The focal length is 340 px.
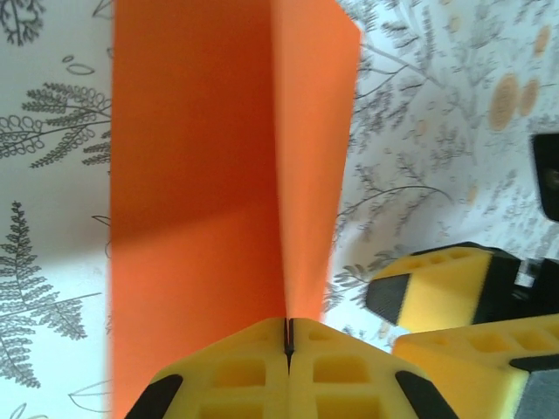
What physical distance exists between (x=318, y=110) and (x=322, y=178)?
2.9cm

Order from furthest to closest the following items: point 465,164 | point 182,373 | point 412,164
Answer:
point 465,164, point 412,164, point 182,373

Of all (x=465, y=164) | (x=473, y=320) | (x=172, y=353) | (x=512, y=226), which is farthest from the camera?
(x=512, y=226)

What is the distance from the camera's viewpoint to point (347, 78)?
145mm

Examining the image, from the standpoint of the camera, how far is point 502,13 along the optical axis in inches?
7.93

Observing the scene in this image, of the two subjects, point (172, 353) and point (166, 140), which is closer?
point (166, 140)

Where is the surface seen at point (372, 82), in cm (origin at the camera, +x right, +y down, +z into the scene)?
(4.1, -5.8, 15.5)

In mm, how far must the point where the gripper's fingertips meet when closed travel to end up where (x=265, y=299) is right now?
50

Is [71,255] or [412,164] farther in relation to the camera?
[412,164]

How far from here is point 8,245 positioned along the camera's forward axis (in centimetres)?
9.3

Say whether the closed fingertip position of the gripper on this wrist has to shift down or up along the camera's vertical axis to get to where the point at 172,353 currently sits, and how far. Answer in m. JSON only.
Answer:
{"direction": "down", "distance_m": 0.022}

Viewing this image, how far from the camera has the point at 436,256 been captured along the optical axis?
0.184 meters

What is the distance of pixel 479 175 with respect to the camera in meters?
0.248

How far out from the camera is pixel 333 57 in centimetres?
13.6

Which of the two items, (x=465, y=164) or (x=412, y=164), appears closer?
(x=412, y=164)

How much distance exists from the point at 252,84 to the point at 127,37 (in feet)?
0.135

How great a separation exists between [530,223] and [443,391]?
31.9 centimetres

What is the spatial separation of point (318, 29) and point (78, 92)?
8.6cm

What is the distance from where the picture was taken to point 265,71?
11.9cm

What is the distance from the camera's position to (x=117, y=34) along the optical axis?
0.304ft

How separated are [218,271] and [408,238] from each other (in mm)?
134

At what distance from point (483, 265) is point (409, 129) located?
7.9cm

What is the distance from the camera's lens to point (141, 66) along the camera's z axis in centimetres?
9.8

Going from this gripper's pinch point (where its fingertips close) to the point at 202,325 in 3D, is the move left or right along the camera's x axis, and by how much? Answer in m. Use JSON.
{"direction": "left", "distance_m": 0.034}

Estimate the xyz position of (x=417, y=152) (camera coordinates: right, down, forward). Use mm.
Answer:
(77, -33, 193)

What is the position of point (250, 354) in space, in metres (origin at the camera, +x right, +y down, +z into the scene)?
(-0.007, 0.031, 0.071)

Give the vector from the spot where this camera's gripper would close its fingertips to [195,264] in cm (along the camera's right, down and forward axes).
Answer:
(-3.4, -1.4, 3.2)
